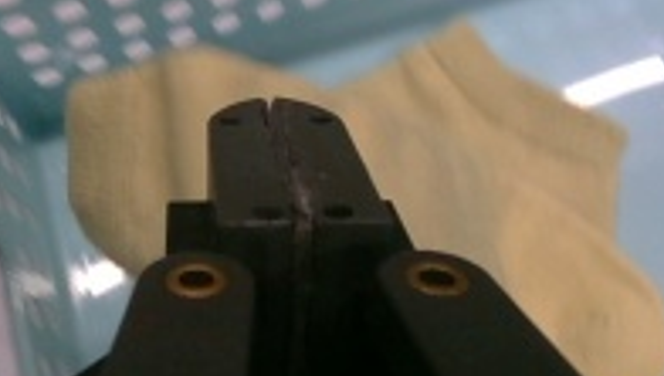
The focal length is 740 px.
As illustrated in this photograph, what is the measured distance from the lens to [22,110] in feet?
0.728

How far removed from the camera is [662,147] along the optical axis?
25.9 cm

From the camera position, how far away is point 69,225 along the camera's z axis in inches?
9.05

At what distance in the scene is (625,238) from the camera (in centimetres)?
24.9

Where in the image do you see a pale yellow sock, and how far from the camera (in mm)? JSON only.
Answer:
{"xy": [509, 160], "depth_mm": 248}

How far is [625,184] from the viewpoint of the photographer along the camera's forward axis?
0.254 m

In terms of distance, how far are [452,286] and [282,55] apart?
0.187 meters

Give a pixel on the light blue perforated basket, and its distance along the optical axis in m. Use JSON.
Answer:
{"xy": [1, 42], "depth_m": 0.195}

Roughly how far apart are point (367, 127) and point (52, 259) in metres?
0.109

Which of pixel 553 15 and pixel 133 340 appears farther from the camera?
pixel 553 15

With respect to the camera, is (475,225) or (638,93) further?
(638,93)

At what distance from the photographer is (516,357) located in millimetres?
66

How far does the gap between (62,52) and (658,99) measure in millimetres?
196

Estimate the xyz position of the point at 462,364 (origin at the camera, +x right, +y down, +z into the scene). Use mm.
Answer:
(10, 14, 65)

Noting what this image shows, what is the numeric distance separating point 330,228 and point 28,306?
0.424 ft

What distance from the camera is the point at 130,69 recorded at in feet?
0.706

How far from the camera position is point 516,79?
25.4 cm

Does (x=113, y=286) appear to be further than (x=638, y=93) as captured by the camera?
No

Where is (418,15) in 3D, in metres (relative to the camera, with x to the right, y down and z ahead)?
(0.029, -0.061, 0.262)
